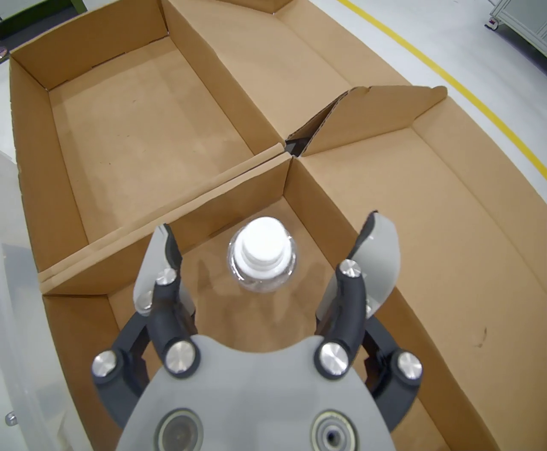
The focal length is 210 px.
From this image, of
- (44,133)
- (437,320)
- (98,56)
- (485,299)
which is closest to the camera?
(437,320)

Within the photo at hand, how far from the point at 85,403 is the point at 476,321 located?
28.4 centimetres

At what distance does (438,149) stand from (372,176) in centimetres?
15.2

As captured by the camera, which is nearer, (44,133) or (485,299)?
(485,299)

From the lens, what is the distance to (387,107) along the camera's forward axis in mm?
187

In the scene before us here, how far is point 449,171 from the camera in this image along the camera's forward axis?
241mm

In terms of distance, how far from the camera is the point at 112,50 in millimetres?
284

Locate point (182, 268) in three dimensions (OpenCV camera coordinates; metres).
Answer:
(-0.084, 0.050, 0.203)

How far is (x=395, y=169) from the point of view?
20.0 cm

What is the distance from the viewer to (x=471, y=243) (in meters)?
0.19

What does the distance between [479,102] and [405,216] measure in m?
1.76

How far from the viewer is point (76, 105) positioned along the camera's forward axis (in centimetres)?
26.7

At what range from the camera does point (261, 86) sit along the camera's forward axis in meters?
0.20

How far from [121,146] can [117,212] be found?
0.287 feet

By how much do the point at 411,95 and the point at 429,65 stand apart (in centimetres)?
166.8

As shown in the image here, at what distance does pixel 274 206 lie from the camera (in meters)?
0.22

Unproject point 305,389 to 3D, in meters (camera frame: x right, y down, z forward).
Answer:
(0.010, 0.045, 0.051)

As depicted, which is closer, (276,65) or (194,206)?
(194,206)

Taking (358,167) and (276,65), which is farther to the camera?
(276,65)

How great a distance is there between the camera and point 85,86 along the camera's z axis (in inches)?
10.93

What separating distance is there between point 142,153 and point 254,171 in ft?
0.55

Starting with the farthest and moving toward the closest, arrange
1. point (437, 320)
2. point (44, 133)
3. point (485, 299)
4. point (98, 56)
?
1. point (98, 56)
2. point (44, 133)
3. point (485, 299)
4. point (437, 320)

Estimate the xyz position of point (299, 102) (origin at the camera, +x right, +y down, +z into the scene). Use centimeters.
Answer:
(3.4, -11.9, 20.7)
